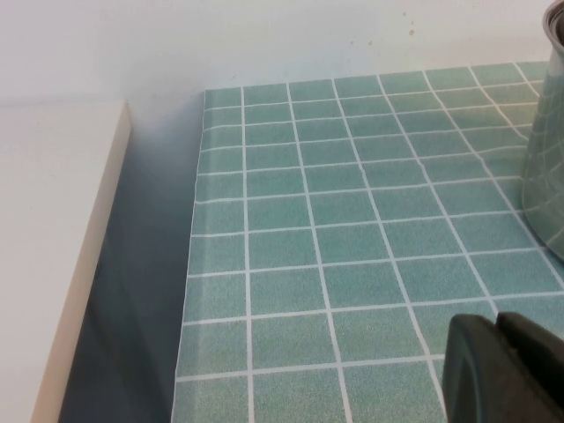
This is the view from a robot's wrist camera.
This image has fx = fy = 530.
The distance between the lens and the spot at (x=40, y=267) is 388 millimeters.
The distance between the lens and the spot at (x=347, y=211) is 401 millimeters.
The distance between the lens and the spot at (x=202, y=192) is 431 millimeters.
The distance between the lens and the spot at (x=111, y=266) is 720 millimeters.
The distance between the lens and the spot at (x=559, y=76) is 325 millimeters.
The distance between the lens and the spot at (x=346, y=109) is 526 millimeters.
